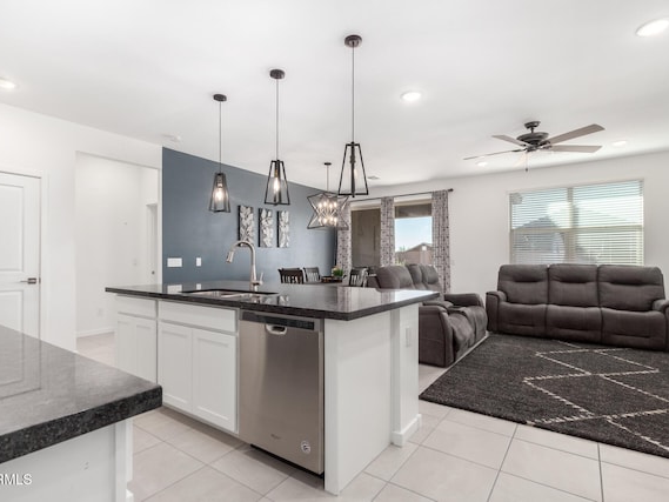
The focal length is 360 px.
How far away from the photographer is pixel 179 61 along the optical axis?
2.63m

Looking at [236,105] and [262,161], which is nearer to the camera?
[236,105]

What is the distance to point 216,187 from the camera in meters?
3.30

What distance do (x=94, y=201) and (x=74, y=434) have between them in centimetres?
600

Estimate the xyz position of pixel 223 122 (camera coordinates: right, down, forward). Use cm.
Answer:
(-119, -138, 385)

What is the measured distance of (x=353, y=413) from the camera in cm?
185

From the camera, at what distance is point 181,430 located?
2.38 meters

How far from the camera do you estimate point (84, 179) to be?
5.36 m

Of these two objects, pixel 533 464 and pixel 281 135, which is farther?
pixel 281 135

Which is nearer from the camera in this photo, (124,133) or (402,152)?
(124,133)

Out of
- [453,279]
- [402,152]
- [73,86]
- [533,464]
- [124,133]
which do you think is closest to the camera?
[533,464]

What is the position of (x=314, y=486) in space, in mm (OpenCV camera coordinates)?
(-103, 1183, 1816)

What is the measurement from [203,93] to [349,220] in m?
5.08

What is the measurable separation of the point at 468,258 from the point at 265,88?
4868 millimetres

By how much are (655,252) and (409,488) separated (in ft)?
18.0

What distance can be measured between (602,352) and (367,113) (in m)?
3.86

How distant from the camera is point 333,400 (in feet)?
5.69

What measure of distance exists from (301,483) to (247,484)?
10.8 inches

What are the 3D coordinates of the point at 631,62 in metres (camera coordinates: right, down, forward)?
(2.21, -1.40, 2.75)

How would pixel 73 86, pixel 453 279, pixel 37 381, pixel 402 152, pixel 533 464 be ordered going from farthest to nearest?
1. pixel 453 279
2. pixel 402 152
3. pixel 73 86
4. pixel 533 464
5. pixel 37 381

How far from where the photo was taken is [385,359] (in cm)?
214

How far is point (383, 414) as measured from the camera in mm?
2140

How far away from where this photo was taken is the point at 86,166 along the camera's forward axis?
5381 millimetres
